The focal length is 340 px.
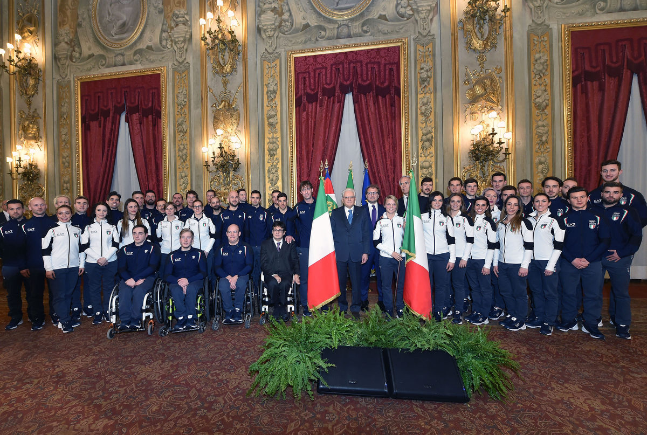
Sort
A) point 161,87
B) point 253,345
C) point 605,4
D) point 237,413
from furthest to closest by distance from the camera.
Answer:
point 161,87 → point 605,4 → point 253,345 → point 237,413

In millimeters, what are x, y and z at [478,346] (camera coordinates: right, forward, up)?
(1311, 2842, -1090)

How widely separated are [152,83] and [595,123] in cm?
942

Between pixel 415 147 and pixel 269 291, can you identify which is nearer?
pixel 269 291

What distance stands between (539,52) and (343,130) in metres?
4.06

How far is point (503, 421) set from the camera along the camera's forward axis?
245 cm

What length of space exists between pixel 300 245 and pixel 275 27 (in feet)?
16.9

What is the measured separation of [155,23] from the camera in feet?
26.1

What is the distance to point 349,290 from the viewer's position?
6418 mm

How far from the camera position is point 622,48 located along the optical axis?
6.23 metres

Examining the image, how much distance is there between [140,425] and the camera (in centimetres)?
245

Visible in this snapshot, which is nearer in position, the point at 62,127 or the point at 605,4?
the point at 605,4

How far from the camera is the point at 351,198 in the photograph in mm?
4547

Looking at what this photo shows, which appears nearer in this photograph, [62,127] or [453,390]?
[453,390]

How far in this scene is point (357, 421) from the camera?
2.47 metres

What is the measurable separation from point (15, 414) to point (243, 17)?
782 cm

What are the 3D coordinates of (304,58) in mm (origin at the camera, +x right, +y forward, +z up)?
(-418, 7348, 3478)

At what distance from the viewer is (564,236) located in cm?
395

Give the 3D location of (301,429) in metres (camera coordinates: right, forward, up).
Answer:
(-0.16, 2.39, -1.51)

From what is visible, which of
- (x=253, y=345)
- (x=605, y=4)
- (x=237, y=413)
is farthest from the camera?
(x=605, y=4)

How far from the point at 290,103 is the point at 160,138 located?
10.6 ft

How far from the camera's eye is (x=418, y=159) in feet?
22.7

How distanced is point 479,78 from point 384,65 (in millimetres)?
1901
